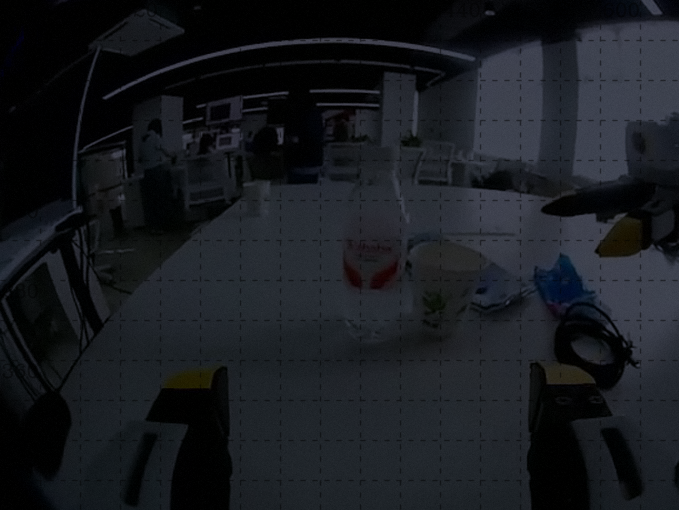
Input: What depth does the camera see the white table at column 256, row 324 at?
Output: Depth: 27.6 cm.
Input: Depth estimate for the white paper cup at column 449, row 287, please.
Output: Maybe 21.7 cm.
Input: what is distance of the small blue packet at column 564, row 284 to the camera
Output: Roughly 28.9 cm.
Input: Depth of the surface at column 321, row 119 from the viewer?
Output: It's about 204.2 cm away.
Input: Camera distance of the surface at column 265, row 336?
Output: The camera is 25.9 cm from the surface at column 265, row 336.
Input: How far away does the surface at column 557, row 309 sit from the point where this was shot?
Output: Roughly 24.8 cm.
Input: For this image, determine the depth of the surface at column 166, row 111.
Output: 397.3 cm, roughly.
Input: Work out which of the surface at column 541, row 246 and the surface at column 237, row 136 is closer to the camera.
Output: The surface at column 541, row 246 is the nearer one.
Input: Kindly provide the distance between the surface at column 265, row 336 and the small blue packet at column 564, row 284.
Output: The distance is about 41.2 cm.
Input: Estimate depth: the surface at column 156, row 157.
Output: It's about 251.5 cm away.
